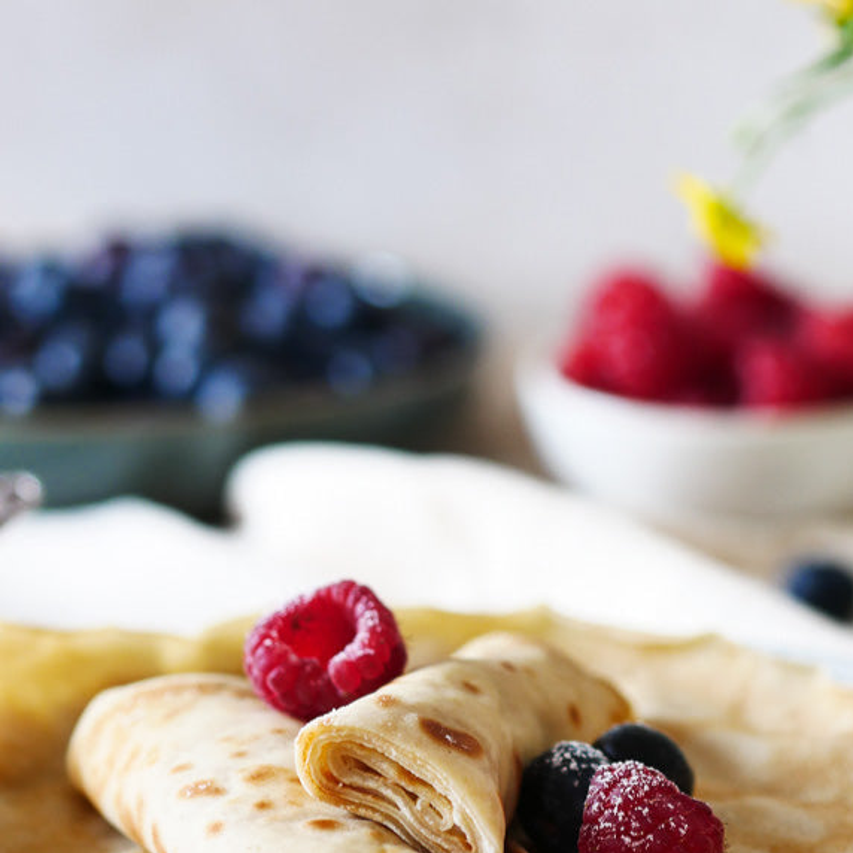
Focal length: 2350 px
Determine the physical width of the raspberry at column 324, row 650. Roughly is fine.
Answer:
Approx. 2 cm
